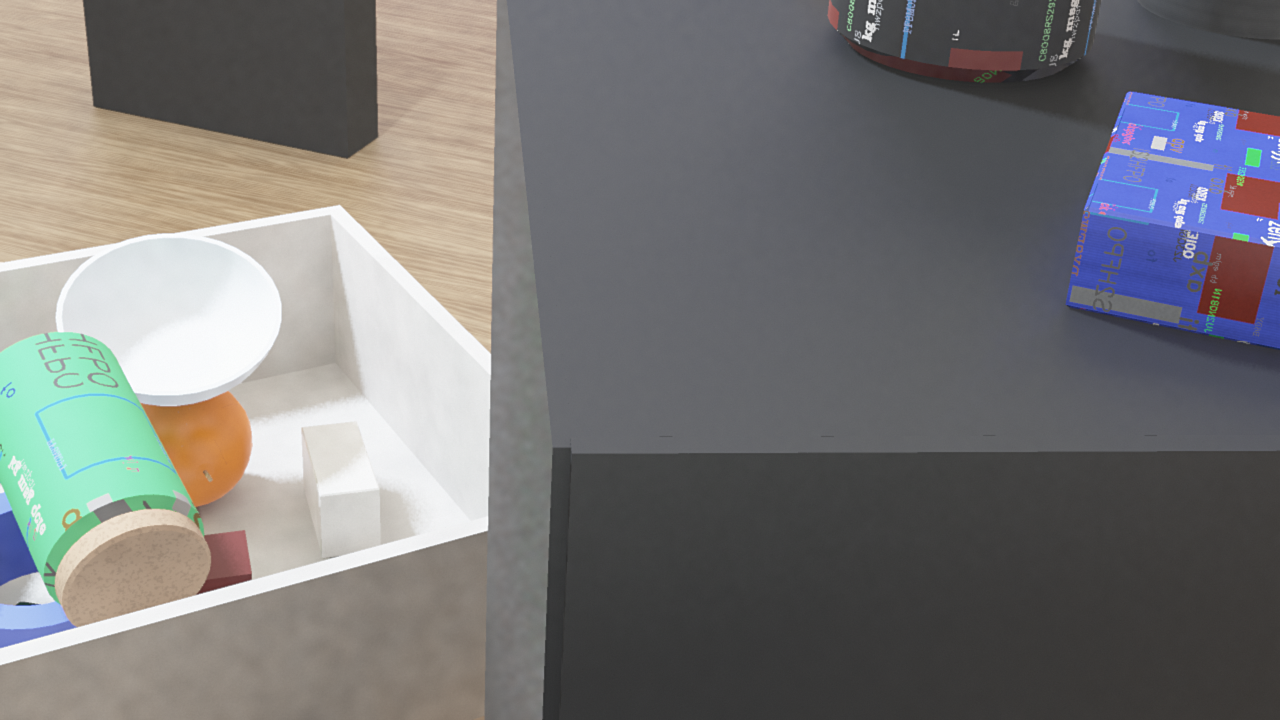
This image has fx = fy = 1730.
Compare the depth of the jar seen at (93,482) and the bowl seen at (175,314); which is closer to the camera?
the jar
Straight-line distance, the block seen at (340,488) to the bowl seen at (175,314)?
0.162 meters
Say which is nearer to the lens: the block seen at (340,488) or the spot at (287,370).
the block seen at (340,488)
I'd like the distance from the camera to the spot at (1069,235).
0.429 meters
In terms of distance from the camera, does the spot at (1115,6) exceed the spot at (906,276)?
yes
